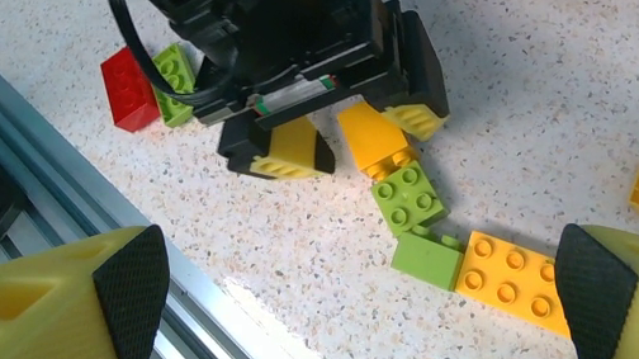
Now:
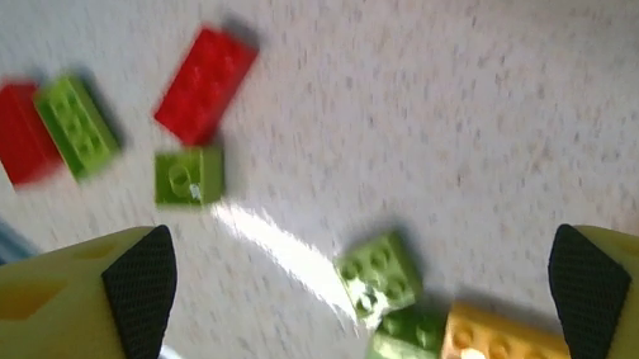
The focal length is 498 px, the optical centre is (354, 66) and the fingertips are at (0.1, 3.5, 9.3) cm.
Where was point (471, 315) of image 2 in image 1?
[492, 235]
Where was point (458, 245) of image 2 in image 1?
[484, 184]
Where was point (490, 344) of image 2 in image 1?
[508, 254]
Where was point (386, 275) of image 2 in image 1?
[417, 188]
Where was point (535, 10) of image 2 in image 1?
[556, 2]
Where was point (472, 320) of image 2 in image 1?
[492, 237]
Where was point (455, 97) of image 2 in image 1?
[489, 65]
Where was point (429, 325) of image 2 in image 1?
[453, 236]
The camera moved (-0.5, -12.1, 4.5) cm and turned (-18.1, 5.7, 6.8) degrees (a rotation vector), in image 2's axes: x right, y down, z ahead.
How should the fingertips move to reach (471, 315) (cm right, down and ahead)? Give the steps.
Match in image 1: (492, 235)
Lens distortion: small
Without the rotation = (492, 235) rotated by (18.1, -5.7, -6.8) degrees = (443, 57)
Disparity in y = 57 - 315 = -258 px
Pixels from centre = 57 - 66 = -9 px
Depth = (focal length · move down - pixels from centre · move ahead) / disparity = (498 · (-12.1) - (-9) · 4.5) / (-258) = (-6025.8 - (-40.5)) / (-258) = -5985.3 / (-258) = 23.2 cm
Right of the camera = (x - centre x) · depth / focal length = (471 - 354) · 23.2 / 498 = 5.5 cm
Down from the camera = (y - centre y) · depth / focal length = (315 - 66) · 23.2 / 498 = 11.6 cm
From the fingertips = (right, down, depth) - fingertips = (5.5, 11.6, 23.2) - (0.1, 3.5, 9.3) = (5.4, 8.1, 13.9) cm
Between the fingers? no
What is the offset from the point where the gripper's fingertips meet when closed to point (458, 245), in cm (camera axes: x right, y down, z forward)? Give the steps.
Match in image 1: (484, 184)
Lens distortion: small
Without the rotation = (484, 184) rotated by (18.1, -5.7, -6.8) degrees = (433, 11)
Disparity in y = 11 - 245 = -234 px
Pixels from centre = 11 - 66 = -55 px
Depth = (focal length · move down - pixels from centre · move ahead) / disparity = (498 · (-12.1) - (-55) · 4.5) / (-234) = (-6025.8 - (-247.5)) / (-234) = -5778.3 / (-234) = 24.7 cm
Right of the camera = (x - centre x) · depth / focal length = (458 - 354) · 24.7 / 498 = 5.2 cm
Down from the camera = (y - centre y) · depth / focal length = (245 - 66) · 24.7 / 498 = 8.9 cm
From the fingertips = (right, down, depth) - fingertips = (5.2, 8.9, 24.7) - (0.1, 3.5, 9.3) = (5.1, 5.4, 15.4) cm
Between the fingers? no
